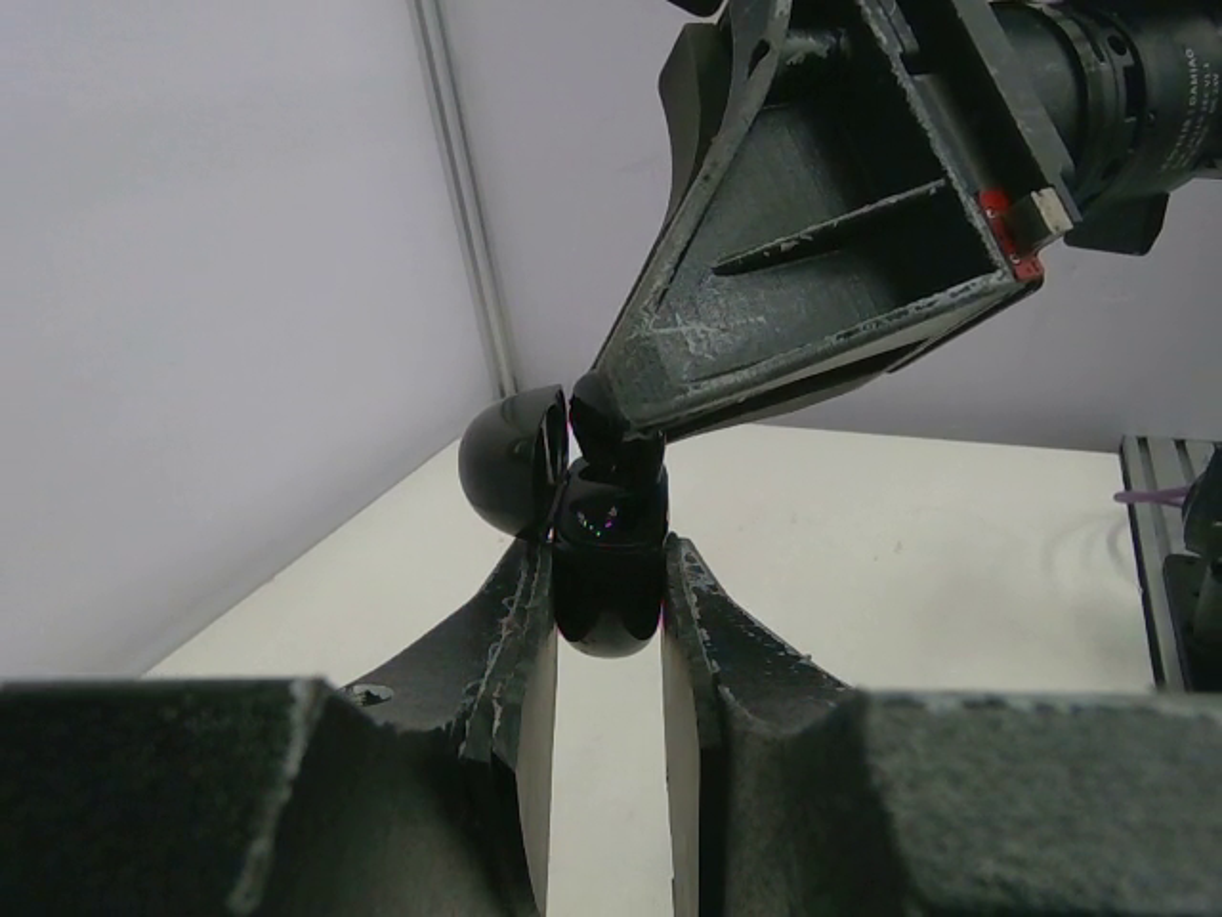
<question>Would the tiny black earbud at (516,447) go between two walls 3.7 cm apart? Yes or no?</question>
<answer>Yes</answer>
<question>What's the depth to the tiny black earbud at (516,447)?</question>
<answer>The camera depth at the tiny black earbud at (516,447) is 12.9 cm.</answer>
